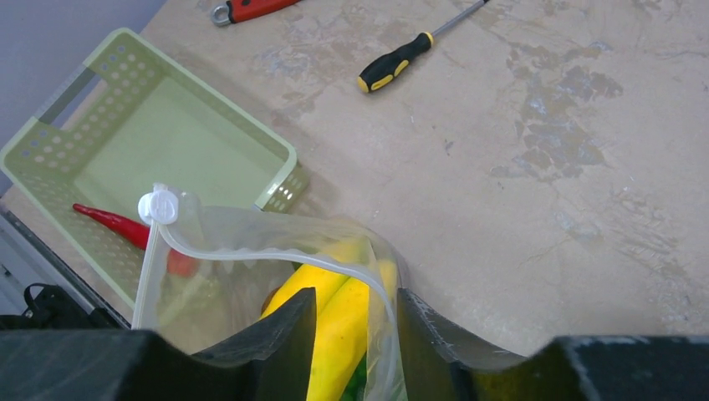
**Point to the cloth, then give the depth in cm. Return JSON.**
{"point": null, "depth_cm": null}

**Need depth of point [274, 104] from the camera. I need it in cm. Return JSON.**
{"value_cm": 46.1}

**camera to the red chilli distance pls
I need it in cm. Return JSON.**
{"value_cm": 42.0}

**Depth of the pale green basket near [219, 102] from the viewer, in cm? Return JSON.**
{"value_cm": 40.0}

